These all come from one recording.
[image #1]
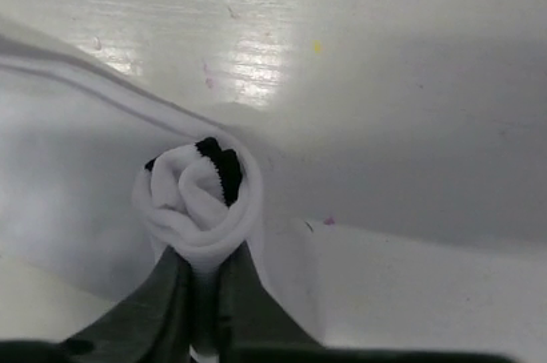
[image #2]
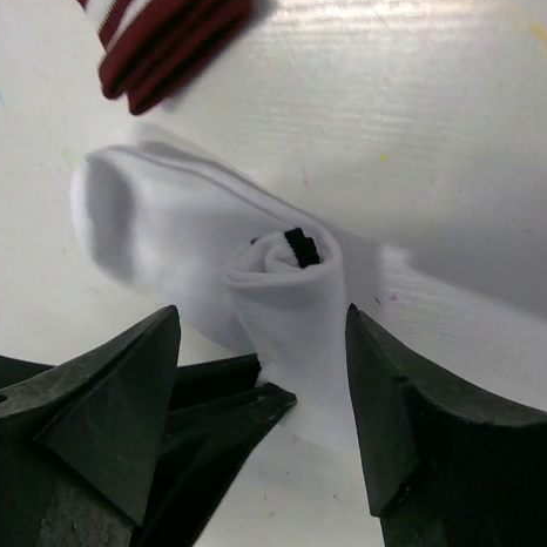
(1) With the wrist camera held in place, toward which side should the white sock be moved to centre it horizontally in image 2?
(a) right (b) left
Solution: a
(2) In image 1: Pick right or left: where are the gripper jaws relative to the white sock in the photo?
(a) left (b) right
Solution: b
